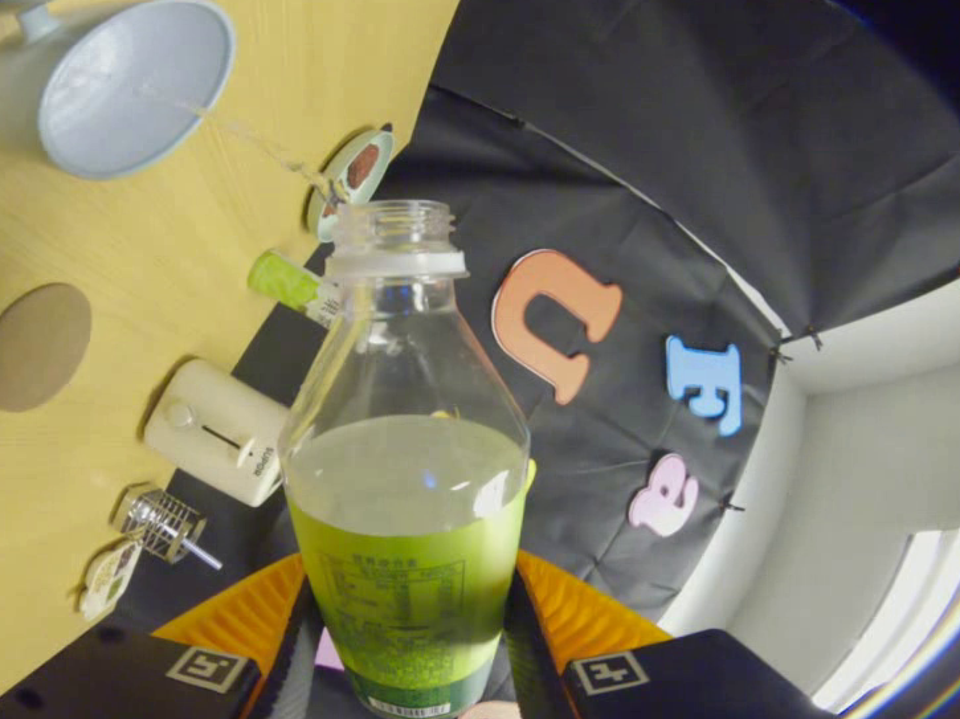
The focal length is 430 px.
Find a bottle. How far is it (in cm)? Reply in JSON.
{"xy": [404, 448], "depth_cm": 8.6}
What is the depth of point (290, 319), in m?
0.747
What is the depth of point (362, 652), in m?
0.100
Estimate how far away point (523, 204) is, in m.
0.820
